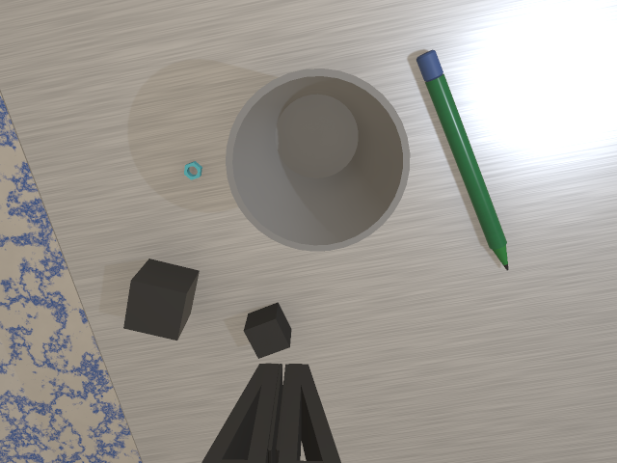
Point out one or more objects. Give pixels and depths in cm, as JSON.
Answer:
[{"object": "cup", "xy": [317, 159], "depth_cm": 29.1}, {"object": "cube", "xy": [161, 299], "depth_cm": 29.0}, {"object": "marker", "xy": [463, 152], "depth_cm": 28.1}, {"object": "nut", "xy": [189, 174], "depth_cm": 29.5}, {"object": "block", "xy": [268, 330], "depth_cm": 30.8}]

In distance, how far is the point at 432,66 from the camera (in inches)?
10.45

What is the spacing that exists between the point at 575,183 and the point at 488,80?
0.283 feet

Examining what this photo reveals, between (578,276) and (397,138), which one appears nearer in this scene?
(397,138)

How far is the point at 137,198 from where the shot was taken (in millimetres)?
304

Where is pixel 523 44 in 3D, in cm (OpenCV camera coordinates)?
(12.2, -10.5, 27.2)

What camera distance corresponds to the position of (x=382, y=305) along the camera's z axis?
327 mm

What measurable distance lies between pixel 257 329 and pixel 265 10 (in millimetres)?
190

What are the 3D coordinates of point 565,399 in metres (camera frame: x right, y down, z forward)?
(0.187, 0.123, 0.351)

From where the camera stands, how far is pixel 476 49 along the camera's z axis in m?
0.27

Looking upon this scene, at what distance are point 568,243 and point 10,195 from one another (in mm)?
1122

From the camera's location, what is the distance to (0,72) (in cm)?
28.0

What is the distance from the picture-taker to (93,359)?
1.20 metres

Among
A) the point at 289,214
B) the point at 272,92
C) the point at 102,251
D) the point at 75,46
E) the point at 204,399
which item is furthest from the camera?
the point at 204,399

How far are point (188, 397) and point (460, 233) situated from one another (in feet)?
0.74

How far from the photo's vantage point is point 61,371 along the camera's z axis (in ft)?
3.98

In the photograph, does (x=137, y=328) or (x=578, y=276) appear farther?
(x=578, y=276)

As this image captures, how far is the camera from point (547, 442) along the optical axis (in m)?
0.36
